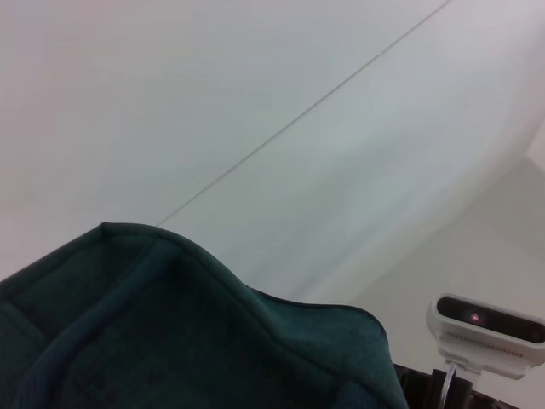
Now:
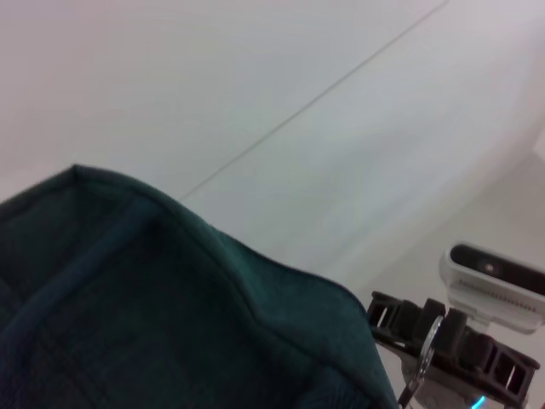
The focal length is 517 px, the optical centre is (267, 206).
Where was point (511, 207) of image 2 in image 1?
[505, 213]
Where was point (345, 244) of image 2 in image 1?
[338, 253]
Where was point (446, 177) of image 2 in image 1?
[440, 185]
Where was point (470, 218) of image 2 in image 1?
[464, 224]
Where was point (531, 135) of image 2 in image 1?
[524, 142]
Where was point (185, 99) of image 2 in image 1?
[171, 117]
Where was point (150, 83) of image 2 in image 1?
[135, 103]
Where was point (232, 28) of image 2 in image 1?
[218, 46]
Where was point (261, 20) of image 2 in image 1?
[248, 38]
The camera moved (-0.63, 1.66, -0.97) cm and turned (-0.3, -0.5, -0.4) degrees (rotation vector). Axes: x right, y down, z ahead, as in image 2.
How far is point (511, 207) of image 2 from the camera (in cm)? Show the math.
Match in image 1: (505, 213)
Lens distortion: small
Corrected for the turn = (505, 213) rotated by (0.3, 0.5, 0.4) degrees = (510, 212)
Parallax in y = 212 − 207 = 5 px, too small to triangulate
Depth by eye ≈ 159.2 cm
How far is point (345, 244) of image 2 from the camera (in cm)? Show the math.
Match in image 1: (338, 253)
Lens distortion: small
Corrected for the turn = (338, 253) rotated by (0.3, 0.5, 0.4) degrees = (342, 251)
Parallax in y = 251 − 244 = 7 px, too small to triangulate
Depth by eye ≈ 115.6 cm
